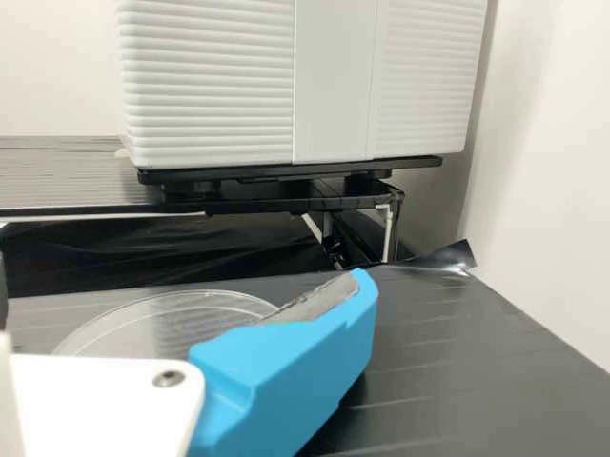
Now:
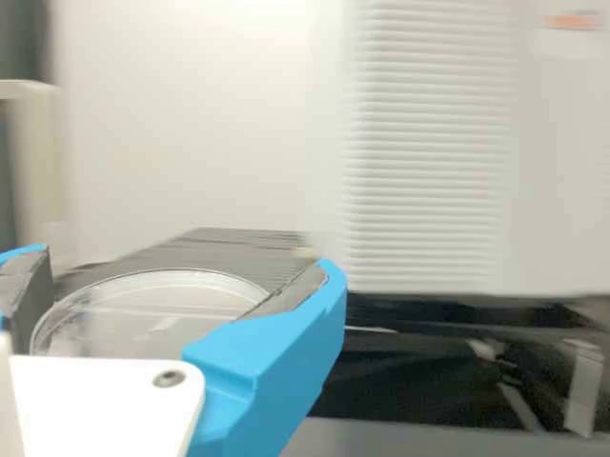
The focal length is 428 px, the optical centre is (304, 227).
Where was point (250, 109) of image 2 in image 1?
out of view
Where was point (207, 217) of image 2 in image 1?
[6, 125]
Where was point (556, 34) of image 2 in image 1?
out of view
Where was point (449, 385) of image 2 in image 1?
[283, 268]
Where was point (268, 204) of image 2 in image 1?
[83, 105]
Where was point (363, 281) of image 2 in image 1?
[158, 155]
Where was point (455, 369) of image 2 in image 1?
[289, 255]
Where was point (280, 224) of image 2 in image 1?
[103, 129]
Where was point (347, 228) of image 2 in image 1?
[129, 94]
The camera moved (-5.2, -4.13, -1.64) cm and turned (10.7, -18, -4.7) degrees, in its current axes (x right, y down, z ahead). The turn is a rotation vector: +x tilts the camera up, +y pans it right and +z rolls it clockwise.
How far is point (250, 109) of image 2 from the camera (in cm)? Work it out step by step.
Same point in image 1: out of view, so can't triangulate
Depth by eye ~ 104.5 cm
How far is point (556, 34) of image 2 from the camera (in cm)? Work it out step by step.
Same point in image 1: out of view, so can't triangulate
Depth by eye ~ 33.6 cm
